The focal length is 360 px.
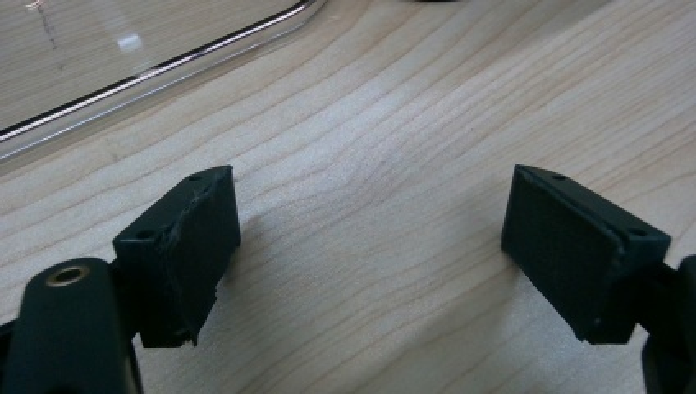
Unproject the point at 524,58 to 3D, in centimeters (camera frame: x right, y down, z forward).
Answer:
(6.6, -5.2, 13.2)

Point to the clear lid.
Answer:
[164, 69]

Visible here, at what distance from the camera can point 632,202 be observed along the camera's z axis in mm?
108

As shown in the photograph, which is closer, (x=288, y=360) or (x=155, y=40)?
(x=288, y=360)

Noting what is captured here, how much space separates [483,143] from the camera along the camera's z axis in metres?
0.12

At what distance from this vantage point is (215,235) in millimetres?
79

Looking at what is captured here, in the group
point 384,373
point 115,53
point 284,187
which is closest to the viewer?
point 384,373

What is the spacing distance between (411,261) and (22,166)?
4.79 inches

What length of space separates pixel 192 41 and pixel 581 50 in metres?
0.15

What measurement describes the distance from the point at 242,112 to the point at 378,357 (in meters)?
0.09

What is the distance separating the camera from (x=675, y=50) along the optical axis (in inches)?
5.32

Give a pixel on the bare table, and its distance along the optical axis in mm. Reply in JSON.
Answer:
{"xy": [394, 123], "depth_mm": 118}

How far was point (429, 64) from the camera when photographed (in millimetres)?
130

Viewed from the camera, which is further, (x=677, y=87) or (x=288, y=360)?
(x=677, y=87)

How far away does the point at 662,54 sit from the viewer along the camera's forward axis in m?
0.13

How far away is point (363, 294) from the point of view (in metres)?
0.10

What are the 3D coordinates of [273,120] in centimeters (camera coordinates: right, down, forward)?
(-2.4, -2.5, 11.8)

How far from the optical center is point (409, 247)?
10.1 cm

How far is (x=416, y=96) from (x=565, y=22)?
74 millimetres
